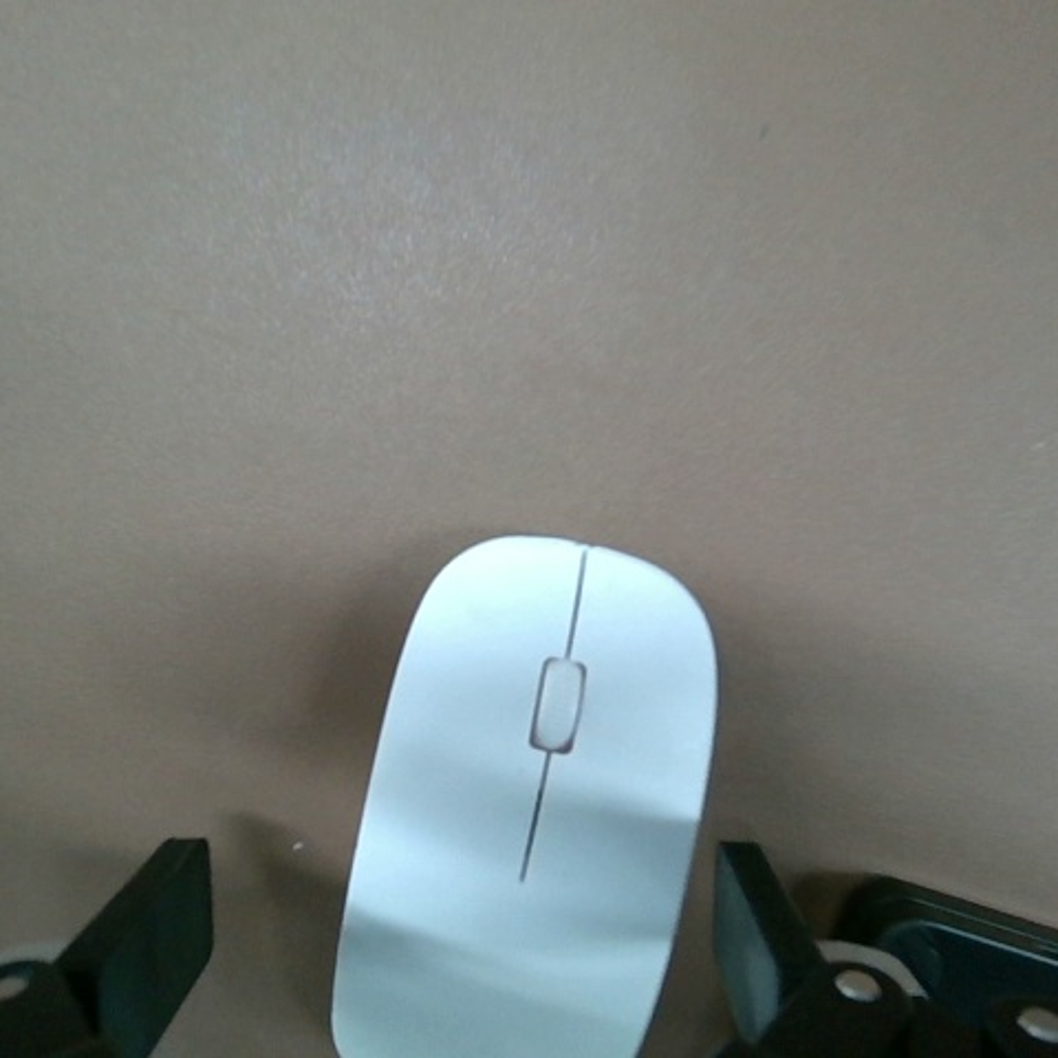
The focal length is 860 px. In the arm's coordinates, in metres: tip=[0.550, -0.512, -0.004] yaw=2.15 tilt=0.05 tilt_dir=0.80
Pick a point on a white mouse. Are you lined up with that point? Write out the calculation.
White mouse: at (527, 827)
Going straight down, the gripper lands at: (464, 861)
Error right in the picture: about 0.012 m
Error up in the picture: about 0.015 m
Picture right, in the arm's axes = (cos(yaw), sin(yaw)) = (cos(2.15), sin(2.15)) = (-0.547, 0.837)
Picture up, in the arm's axes = (-sin(yaw), cos(yaw)) = (-0.837, -0.547)
Move = error right * picture right + error up * picture up = 0.012 * (-0.547, 0.837) + 0.015 * (-0.837, -0.547) = (-0.019, 0.002) m
Goal = tip + move = (0.550, -0.512) + (-0.019, 0.002) = (0.531, -0.510) m
Distance to move = sqrt((-0.019)^2 + 0.002^2) = 0.019 m
Lined up (within 0.02 m)? 0.019 < 0.02, so yes
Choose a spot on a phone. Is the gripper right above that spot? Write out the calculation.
Phone: at (975, 957)
Going straight down, the gripper lands at: (464, 861)
Error right in the picture: about 0.094 m
Error up in the picture: about -0.016 m
Picture right, in the arm's axes = (cos(yaw), sin(yaw)) = (cos(2.15), sin(2.15)) = (-0.547, 0.837)
Picture up, in the arm's axes = (-sin(yaw), cos(yaw)) = (-0.837, -0.547)
Move = error right * picture right + error up * picture up = 0.094 * (-0.547, 0.837) + (-0.016) * (-0.837, -0.547) = (-0.038, 0.087) m
Goal = tip + move = (0.550, -0.512) + (-0.038, 0.087) = (0.512, -0.425) m
Distance to move = sqrt((-0.038)^2 + 0.087^2) = 0.095 m
Lined up (within 0.02 m)? 0.095 >= 0.02, so no
